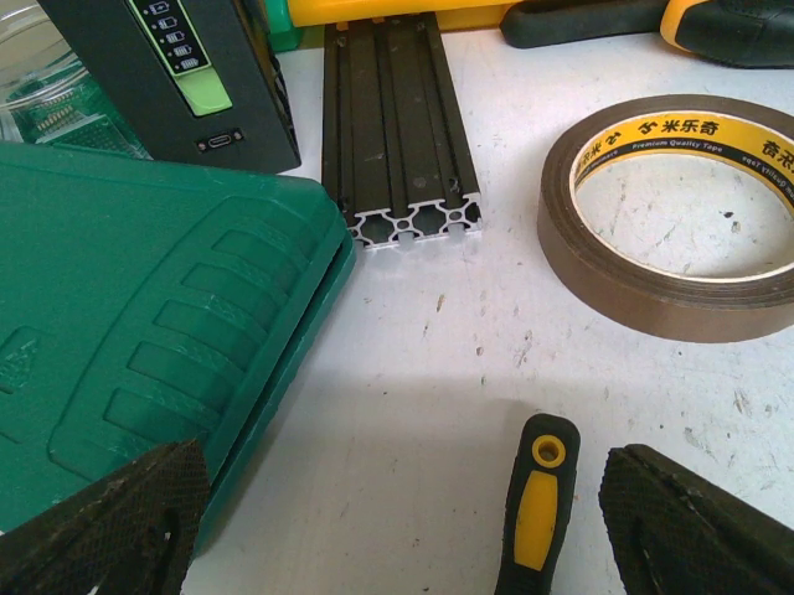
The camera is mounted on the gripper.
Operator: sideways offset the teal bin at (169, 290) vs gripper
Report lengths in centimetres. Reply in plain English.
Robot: That's 6.6 cm left.
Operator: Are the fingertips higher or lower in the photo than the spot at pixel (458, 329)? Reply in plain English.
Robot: The fingertips are lower in the photo.
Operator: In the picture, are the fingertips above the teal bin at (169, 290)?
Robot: No.
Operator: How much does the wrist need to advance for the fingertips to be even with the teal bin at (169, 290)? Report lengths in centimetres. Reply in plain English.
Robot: I'd say 4.9 cm.
